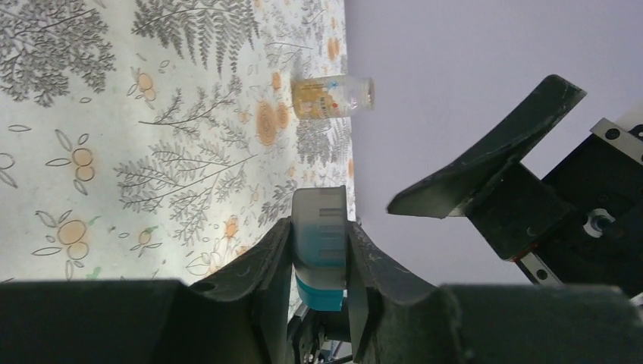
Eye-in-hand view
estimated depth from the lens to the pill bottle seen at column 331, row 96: 0.386m
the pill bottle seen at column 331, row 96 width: 0.048m
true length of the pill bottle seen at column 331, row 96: 0.098m
